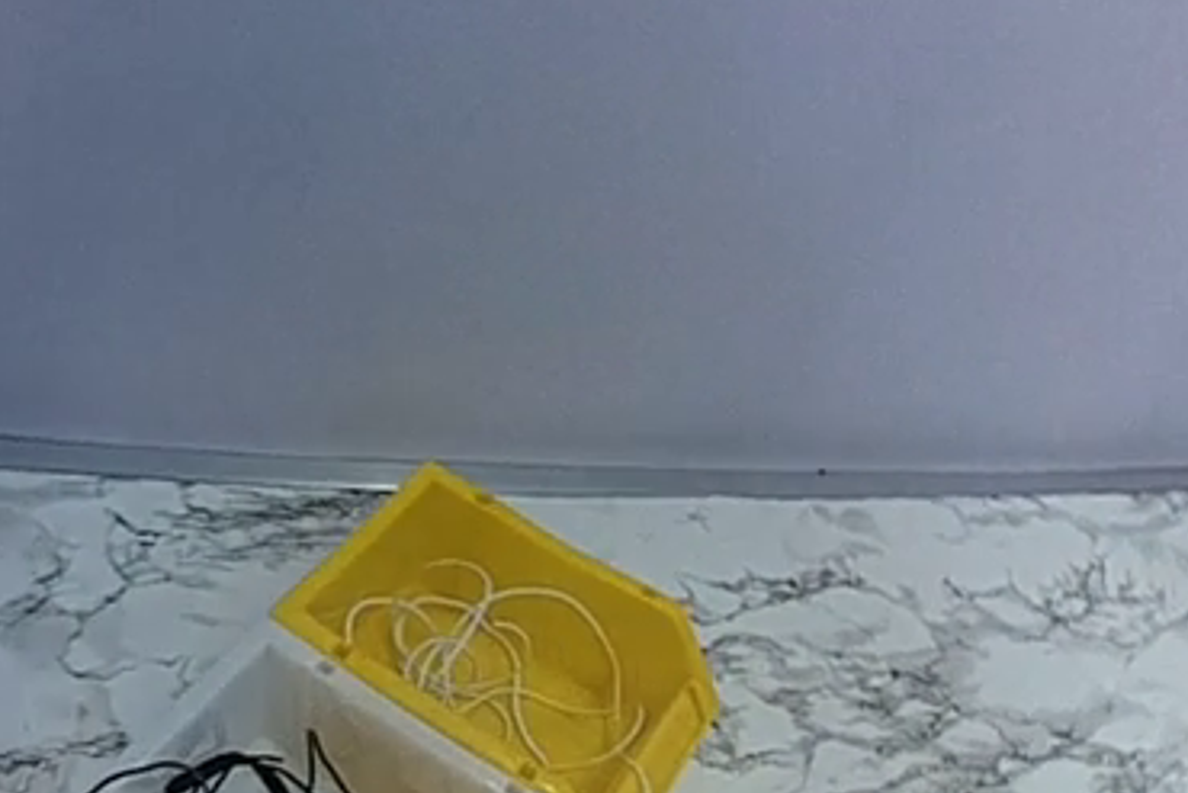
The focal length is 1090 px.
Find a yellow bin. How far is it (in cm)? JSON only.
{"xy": [399, 589], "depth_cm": 50.3}
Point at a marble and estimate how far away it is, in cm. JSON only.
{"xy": [1151, 672], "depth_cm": 61.2}
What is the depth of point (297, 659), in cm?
41.0
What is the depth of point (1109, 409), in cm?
73.1
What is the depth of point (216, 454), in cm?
58.6
